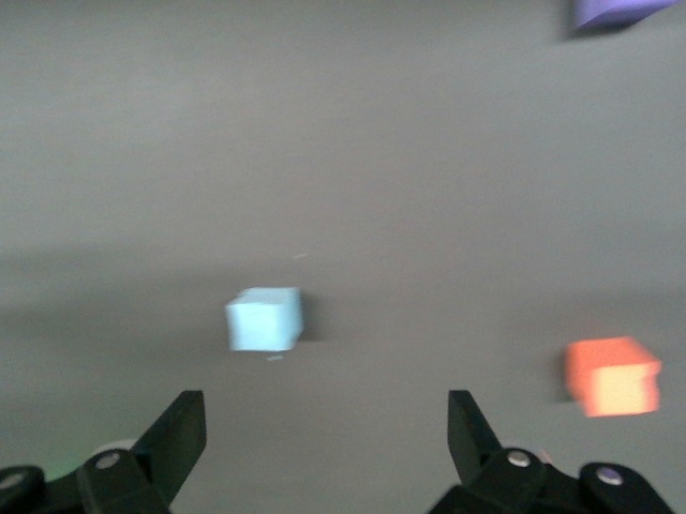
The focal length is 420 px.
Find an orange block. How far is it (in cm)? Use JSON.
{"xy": [612, 375], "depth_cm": 45.3}
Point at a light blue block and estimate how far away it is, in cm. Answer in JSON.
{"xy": [266, 318], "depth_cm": 47.9}
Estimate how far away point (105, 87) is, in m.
0.478
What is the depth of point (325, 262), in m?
0.513
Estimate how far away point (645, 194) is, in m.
0.452
